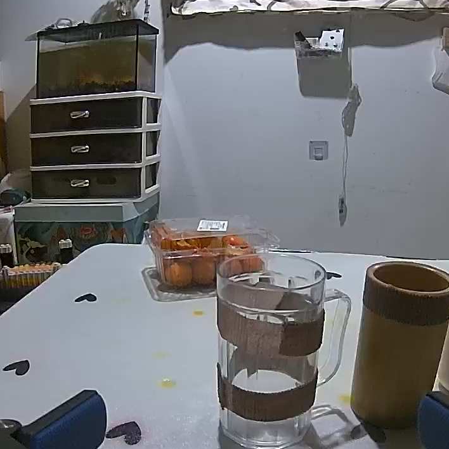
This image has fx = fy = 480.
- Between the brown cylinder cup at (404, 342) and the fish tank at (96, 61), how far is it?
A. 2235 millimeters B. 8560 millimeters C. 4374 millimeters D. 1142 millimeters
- D
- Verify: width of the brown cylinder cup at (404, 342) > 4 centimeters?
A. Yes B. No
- A
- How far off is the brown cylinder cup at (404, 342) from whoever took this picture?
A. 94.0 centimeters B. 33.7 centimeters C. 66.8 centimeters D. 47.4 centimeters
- B
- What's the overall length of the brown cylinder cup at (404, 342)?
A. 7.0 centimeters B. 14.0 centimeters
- B
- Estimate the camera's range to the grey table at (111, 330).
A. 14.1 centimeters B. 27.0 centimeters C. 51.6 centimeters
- C
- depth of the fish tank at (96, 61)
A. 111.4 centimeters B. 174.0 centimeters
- A
